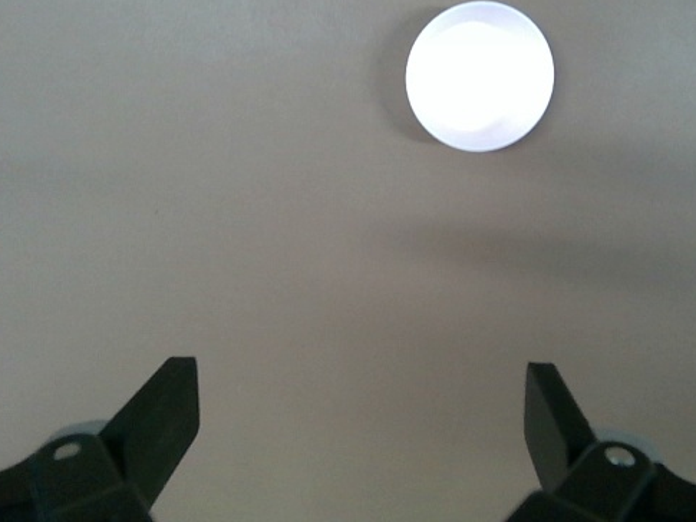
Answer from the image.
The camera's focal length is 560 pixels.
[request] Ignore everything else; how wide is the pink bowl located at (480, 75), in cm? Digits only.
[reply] 12.3
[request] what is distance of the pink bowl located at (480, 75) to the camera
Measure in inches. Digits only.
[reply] 18.7
